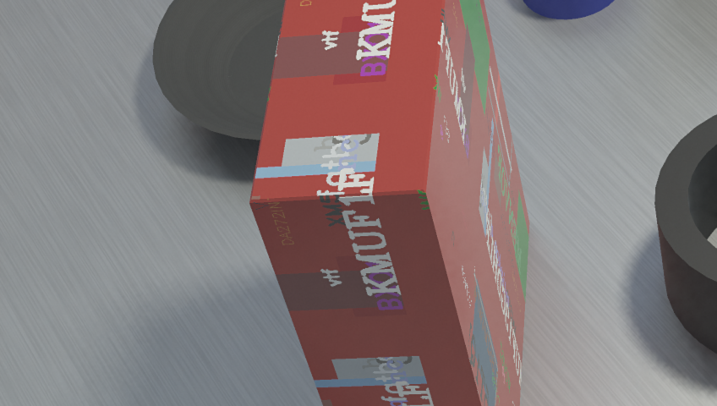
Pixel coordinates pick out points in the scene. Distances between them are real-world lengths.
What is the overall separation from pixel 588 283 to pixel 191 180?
196 mm

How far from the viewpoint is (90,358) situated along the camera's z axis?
83.4 cm

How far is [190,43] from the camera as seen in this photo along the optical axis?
3.052 feet

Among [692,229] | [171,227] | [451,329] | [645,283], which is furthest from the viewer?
[171,227]

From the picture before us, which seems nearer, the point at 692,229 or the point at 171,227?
the point at 692,229

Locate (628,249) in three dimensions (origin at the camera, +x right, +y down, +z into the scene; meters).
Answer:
(0.113, 0.020, 0.815)

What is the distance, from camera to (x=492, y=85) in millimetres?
748

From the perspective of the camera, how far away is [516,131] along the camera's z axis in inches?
34.33

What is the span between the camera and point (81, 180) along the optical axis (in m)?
0.906

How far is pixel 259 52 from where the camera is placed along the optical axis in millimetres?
933

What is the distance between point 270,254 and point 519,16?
0.329m

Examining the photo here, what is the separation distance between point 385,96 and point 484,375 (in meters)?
0.120

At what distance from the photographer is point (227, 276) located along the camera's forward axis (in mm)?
850

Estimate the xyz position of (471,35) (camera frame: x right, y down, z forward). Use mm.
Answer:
(41, -60, 703)

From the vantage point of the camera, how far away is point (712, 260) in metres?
0.742

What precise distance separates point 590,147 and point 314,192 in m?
0.278

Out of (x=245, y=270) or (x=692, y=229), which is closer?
(x=692, y=229)

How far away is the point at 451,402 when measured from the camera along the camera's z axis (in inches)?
26.73

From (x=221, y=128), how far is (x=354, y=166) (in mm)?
274

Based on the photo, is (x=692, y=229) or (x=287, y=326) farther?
(x=287, y=326)

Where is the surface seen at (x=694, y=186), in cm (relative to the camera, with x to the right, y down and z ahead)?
(13.4, -0.7, 77.8)

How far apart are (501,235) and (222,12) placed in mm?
252

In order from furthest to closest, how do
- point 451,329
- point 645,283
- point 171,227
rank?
point 171,227, point 645,283, point 451,329
